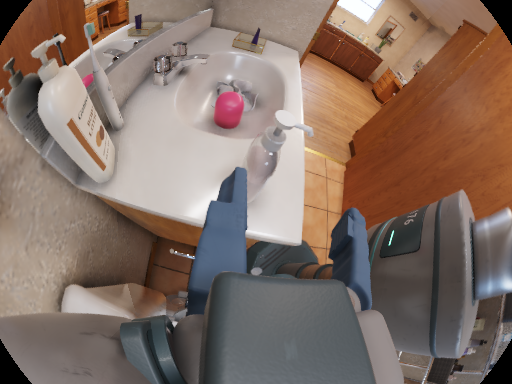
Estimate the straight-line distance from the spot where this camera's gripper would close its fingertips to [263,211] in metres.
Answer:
0.18

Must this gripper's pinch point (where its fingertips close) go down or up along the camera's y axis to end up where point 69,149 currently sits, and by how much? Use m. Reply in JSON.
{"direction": "up", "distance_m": 0.053}

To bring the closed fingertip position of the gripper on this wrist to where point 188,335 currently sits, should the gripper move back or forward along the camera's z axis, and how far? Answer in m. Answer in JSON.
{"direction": "back", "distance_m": 0.118}

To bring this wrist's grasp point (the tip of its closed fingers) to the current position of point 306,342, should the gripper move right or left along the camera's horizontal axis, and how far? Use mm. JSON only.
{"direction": "right", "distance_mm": 20}

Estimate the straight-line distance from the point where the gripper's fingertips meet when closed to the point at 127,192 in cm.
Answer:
24.4

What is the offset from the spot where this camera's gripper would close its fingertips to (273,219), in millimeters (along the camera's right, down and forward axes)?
(43, 56, 171)

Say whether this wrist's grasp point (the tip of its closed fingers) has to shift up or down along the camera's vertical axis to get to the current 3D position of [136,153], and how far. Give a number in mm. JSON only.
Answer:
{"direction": "up", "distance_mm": 70}

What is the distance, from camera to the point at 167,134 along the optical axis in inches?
12.72

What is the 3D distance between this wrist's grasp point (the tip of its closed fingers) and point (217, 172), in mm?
187

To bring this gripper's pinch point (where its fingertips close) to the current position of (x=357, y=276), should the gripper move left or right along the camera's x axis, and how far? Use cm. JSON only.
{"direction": "right", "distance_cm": 6.5}

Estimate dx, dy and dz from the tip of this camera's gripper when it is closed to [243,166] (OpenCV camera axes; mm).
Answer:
(-7, -31, 100)

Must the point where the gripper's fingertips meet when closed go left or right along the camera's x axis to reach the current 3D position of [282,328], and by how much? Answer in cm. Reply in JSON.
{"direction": "right", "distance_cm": 1.6}

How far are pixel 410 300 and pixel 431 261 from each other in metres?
0.07

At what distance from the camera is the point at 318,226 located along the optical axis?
1.32m

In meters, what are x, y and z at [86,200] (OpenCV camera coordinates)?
(-0.405, 0.020, 0.287)

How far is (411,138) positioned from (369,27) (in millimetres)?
3714

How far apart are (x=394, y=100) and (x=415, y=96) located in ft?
0.86

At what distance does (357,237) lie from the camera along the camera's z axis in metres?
0.11

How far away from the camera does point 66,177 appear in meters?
0.20

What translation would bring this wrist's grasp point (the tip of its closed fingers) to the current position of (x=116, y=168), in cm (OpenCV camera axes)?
(-25.7, -4.0, 11.6)
